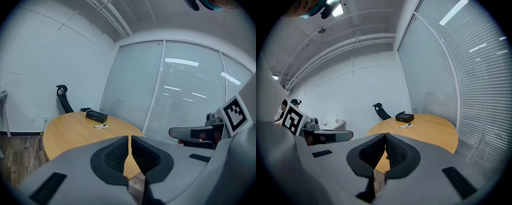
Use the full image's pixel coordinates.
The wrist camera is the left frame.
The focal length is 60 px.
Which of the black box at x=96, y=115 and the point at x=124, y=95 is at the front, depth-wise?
black box at x=96, y=115
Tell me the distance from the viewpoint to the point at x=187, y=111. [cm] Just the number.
72.7
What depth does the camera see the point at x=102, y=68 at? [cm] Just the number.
161.4
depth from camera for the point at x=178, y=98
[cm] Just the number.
81.5
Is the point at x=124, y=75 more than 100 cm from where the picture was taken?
Yes.
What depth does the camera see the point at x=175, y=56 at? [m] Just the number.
0.853
